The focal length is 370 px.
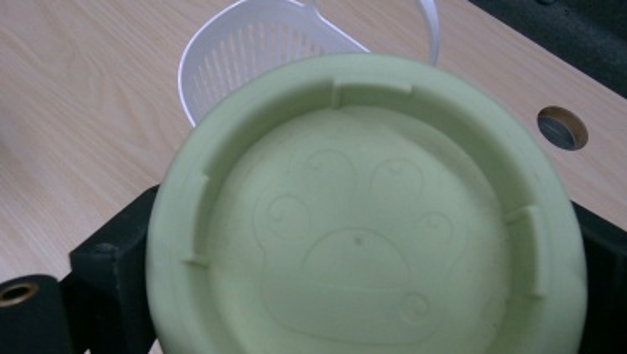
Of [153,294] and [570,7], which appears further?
[570,7]

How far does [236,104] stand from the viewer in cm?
7.4

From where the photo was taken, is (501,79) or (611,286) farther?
(501,79)

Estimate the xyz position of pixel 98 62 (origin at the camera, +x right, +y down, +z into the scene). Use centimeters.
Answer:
(-19.0, -10.1, 32.1)

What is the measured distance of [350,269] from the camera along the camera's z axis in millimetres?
72

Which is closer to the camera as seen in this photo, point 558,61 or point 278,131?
point 278,131

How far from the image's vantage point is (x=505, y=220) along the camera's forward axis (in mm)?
73

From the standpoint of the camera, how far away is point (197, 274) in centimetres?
6.9

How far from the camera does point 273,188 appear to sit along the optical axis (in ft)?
0.250

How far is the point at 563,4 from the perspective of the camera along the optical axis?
1.478 metres

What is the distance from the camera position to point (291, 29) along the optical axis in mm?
251

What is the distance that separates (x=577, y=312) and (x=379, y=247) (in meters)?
0.036

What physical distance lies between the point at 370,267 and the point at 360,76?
39 mm

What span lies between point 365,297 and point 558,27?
69.18 inches

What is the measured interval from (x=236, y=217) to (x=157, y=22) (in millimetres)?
341

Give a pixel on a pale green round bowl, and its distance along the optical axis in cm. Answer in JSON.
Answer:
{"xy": [367, 230], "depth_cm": 7.4}

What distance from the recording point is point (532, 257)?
6.8 centimetres

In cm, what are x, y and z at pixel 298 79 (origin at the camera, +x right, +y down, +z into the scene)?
(-0.3, -2.0, 7.5)
